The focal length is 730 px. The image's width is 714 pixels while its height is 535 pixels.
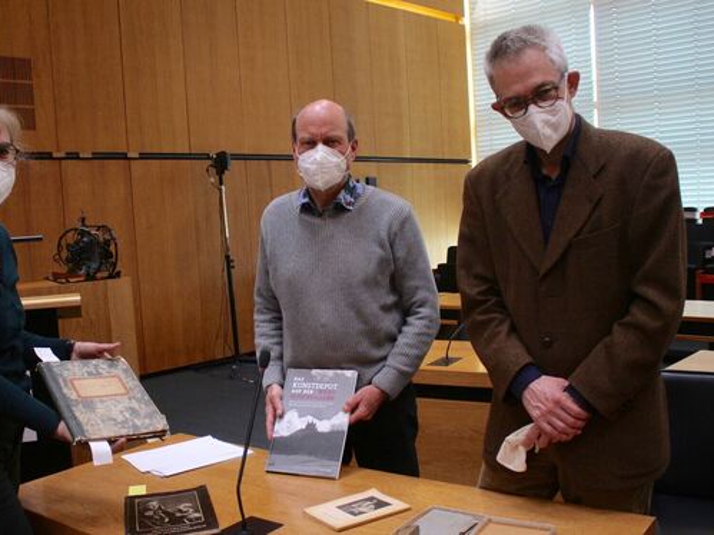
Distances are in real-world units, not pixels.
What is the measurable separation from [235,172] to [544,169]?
6082 millimetres

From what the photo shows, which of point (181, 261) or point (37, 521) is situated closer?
point (37, 521)

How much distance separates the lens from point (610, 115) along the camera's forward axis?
958 centimetres

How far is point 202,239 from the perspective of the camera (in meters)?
7.17

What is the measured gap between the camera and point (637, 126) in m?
9.36

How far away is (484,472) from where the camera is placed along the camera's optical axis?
173cm

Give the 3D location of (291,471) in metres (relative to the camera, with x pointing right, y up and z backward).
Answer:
(-0.17, -0.51, -1.84)

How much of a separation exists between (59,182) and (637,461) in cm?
571

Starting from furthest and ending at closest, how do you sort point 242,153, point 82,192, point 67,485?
1. point 242,153
2. point 82,192
3. point 67,485

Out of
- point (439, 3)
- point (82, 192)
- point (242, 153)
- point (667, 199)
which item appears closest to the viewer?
point (667, 199)

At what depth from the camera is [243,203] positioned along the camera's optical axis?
24.7 ft

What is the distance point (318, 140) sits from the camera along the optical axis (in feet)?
6.58

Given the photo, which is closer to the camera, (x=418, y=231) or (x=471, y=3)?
(x=418, y=231)

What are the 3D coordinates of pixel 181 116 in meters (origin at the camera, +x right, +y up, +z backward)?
(-1.70, 1.46, -6.99)

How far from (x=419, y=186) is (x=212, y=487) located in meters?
8.27

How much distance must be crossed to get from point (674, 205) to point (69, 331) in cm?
315

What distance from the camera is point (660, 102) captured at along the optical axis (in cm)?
916

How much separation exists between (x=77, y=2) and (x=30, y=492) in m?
5.56

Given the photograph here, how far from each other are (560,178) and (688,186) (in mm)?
8313

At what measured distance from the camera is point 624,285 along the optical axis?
1.55m

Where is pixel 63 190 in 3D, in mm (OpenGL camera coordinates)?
(-2533, 662, -6191)

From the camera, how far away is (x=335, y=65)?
8596mm

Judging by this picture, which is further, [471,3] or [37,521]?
[471,3]
